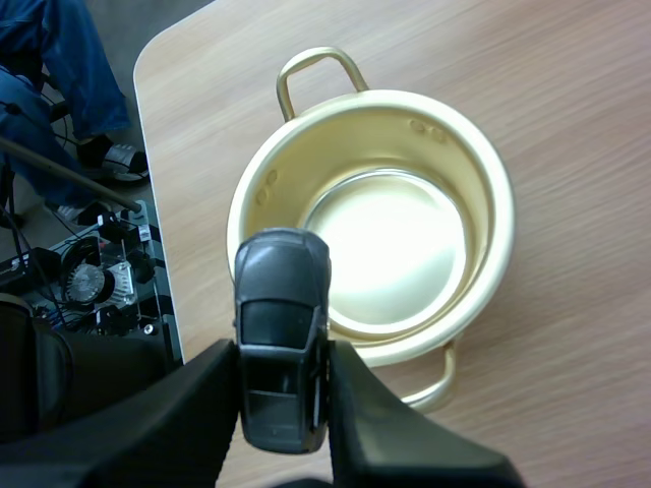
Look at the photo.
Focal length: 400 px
(1) How far away does the spot at pixel column 334, row 18 sit from the point where this was shot? A rough figure will do.
Solution: In camera coordinates, the spot at pixel column 334, row 18 has a depth of 0.36m.
(2) Please report the distance between the lens and the spot at pixel column 355, row 28. A rough figure will do.
Solution: The camera is separated from the spot at pixel column 355, row 28 by 0.35m.
(3) How far off is the spot at pixel column 220, row 278 from whoever took this picture? A rough figure will do.
Solution: The estimated depth of the spot at pixel column 220, row 278 from the camera is 0.32m.
(4) Can you tell me whether the spot at pixel column 268, row 196 or the spot at pixel column 459, row 25 is closer to the camera?
Solution: From the camera's viewpoint, the closer of the spot at pixel column 268, row 196 and the spot at pixel column 459, row 25 is the spot at pixel column 268, row 196.
(5) Give the depth of the spot at pixel column 288, row 266 relative to the camera. A rough figure will do.
Solution: Judging by eye, the spot at pixel column 288, row 266 is 0.10m from the camera.
(6) does the spot at pixel column 176, row 249 exceed 0.1m in distance from the camera
Solution: Yes
(7) How far off is the spot at pixel column 334, row 18 from the spot at pixel column 355, row 28? A rough figure will do.
Solution: Measured point to point, the spot at pixel column 355, row 28 and the spot at pixel column 334, row 18 are 0.03m apart.
